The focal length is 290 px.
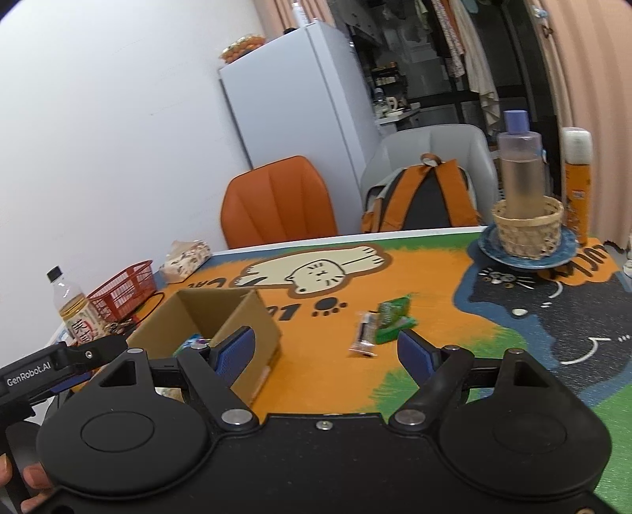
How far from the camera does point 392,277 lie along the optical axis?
1.493 ft

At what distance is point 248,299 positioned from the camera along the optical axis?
319mm

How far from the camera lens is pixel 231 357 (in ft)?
0.360

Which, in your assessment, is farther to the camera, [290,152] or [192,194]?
[290,152]

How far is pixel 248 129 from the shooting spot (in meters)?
1.235

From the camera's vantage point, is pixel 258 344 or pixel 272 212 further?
pixel 272 212

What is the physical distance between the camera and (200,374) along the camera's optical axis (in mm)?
74

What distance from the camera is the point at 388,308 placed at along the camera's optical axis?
13.35 inches

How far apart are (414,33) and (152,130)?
3134 mm

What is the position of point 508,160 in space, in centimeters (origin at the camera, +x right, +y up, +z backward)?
(24.0, 13.1, -31.5)

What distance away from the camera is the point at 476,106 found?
8.199ft

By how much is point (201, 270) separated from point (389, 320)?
0.595 meters

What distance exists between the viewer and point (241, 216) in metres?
1.208

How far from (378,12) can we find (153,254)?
10.211 feet

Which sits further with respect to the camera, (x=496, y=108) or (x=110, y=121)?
(x=496, y=108)

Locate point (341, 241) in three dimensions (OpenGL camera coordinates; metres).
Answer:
(0.037, 0.042, -0.639)

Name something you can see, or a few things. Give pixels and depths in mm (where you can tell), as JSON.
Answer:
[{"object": "slim clear-wrapped bar", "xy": [365, 334]}, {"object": "cat-print table mat", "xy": [435, 316], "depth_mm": 347}, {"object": "green packet", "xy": [393, 319], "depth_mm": 328}]

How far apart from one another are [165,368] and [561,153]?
5.718 ft
